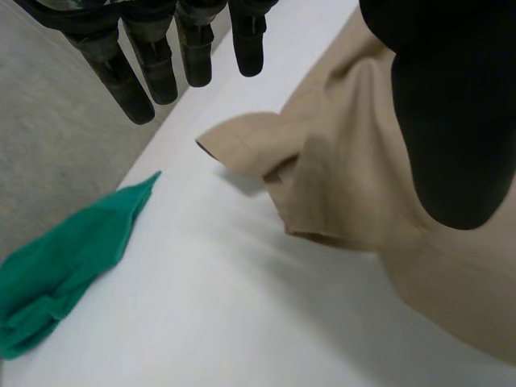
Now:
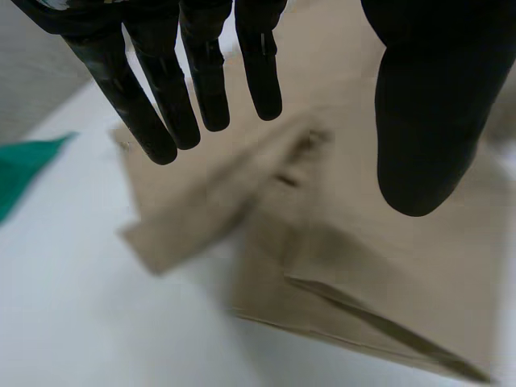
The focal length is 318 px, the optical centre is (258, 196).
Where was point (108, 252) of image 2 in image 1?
[217, 276]
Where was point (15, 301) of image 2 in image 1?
[147, 331]
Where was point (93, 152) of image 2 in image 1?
[182, 187]
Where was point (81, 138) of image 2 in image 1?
[168, 176]
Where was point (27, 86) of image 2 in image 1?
[116, 141]
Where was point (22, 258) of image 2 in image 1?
[144, 291]
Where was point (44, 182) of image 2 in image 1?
[146, 222]
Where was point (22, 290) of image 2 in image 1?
[150, 320]
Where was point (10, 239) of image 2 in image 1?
[130, 277]
